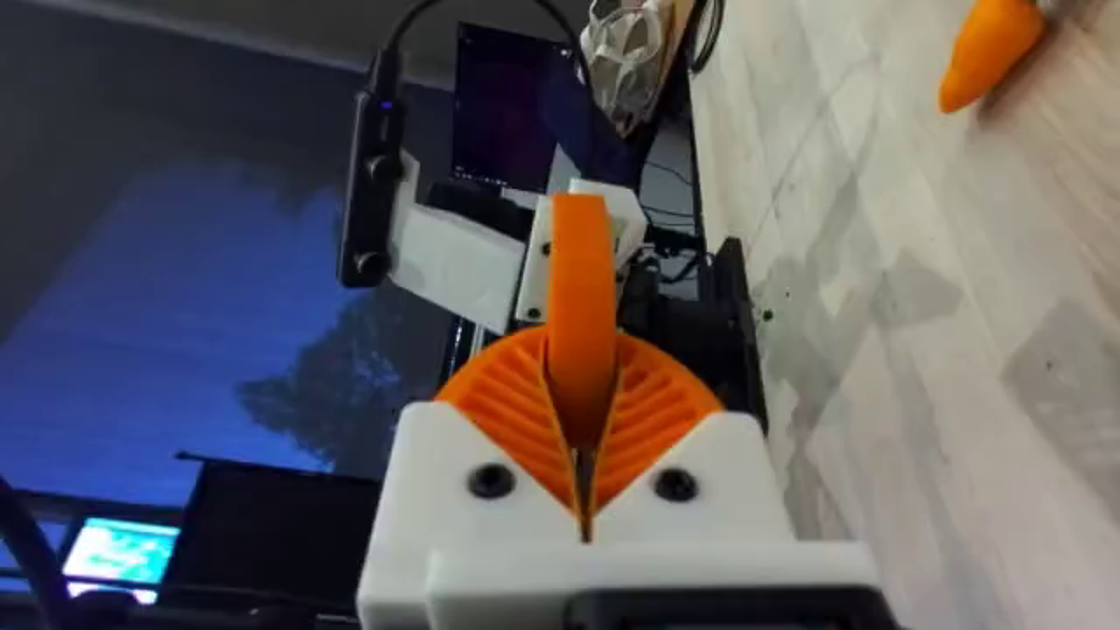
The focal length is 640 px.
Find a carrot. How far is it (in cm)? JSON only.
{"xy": [1001, 32], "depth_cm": 26.9}
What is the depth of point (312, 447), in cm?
221.5
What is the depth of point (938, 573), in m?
0.273
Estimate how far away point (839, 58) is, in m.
0.453
